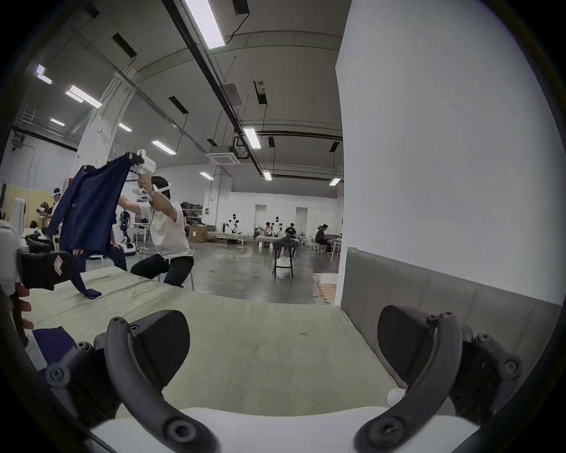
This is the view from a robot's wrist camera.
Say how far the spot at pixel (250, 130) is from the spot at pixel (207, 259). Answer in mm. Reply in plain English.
From the spot at pixel (250, 130) to the spot at pixel (207, 259) it is 3614 mm.
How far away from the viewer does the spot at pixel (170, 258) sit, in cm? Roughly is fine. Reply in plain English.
The estimated depth of the spot at pixel (170, 258) from the camera is 124 cm.
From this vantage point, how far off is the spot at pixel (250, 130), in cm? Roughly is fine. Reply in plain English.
In camera coordinates, the spot at pixel (250, 130) has a depth of 391 cm.
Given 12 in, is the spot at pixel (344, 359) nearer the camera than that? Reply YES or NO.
NO.
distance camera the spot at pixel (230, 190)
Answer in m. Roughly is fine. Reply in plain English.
The distance from the camera to the spot at pixel (230, 190) is 8.91 m.
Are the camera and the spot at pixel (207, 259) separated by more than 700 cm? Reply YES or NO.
NO.
